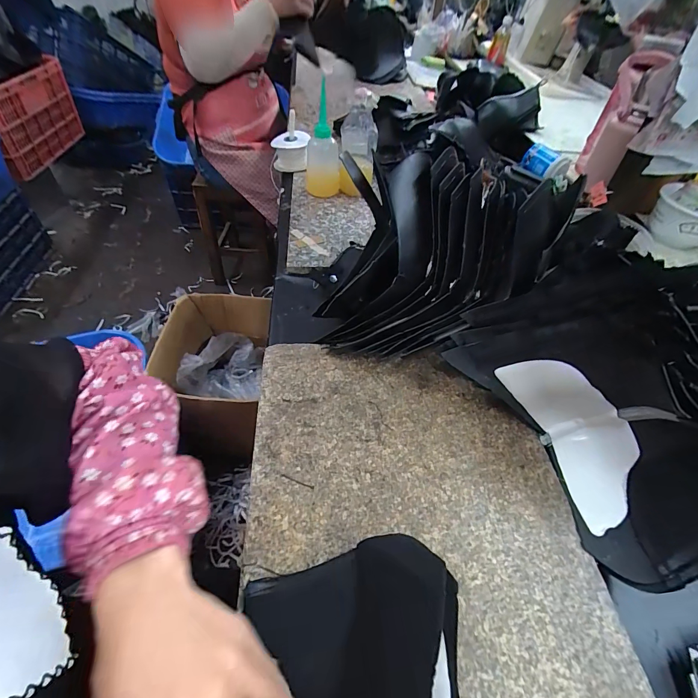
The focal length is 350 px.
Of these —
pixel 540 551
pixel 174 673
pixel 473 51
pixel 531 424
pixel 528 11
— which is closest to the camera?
pixel 174 673

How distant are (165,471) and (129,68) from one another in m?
2.70

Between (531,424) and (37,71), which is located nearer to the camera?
(531,424)

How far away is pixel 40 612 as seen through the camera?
0.605 feet

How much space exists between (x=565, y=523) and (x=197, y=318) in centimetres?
97.9

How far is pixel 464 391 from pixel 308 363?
185 mm

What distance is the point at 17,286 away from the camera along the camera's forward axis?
1433mm

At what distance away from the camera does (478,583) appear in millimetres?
286

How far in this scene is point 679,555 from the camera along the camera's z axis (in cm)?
28.6

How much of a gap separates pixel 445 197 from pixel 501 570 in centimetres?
34.5

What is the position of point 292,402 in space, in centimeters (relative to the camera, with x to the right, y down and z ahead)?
(-6.2, 5.8, 38.1)

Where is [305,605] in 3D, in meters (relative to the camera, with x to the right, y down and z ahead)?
(-0.032, 0.191, 0.262)

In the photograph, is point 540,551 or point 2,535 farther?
point 540,551

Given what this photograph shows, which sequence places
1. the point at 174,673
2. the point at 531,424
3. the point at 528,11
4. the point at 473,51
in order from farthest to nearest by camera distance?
the point at 473,51, the point at 528,11, the point at 531,424, the point at 174,673

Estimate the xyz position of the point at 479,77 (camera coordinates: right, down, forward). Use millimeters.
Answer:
(381, -793, 1027)

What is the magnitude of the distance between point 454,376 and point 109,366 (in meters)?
0.35

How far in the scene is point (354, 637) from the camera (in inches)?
9.64

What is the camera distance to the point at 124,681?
0.18 metres

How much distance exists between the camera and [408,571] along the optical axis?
24.5 cm

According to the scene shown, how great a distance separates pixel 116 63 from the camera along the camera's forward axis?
2033 mm

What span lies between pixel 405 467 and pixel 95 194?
2.57m

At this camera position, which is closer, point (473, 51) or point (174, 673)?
point (174, 673)

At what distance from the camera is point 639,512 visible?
0.31 m
